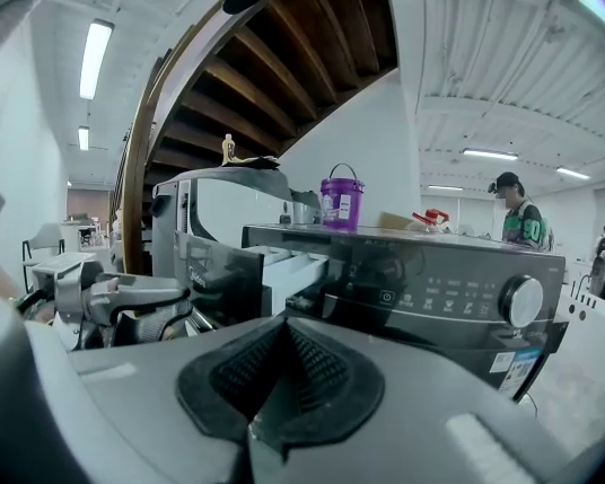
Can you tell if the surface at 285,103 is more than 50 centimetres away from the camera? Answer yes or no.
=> yes
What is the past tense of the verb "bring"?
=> The past tense of "bring" is "brought".
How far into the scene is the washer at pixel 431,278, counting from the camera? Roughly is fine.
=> The camera is 19 centimetres from the washer at pixel 431,278.
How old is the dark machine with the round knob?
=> I can't tell the machine's age from the photo.
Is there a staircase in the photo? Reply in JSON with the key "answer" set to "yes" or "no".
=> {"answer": "yes"}
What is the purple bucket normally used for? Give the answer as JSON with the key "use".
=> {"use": "holding and carrying liquids or loose items"}
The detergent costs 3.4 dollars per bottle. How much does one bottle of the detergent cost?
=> 3.4 dollars
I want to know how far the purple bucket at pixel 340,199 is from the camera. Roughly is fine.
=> The purple bucket at pixel 340,199 sits about 58 centimetres away.
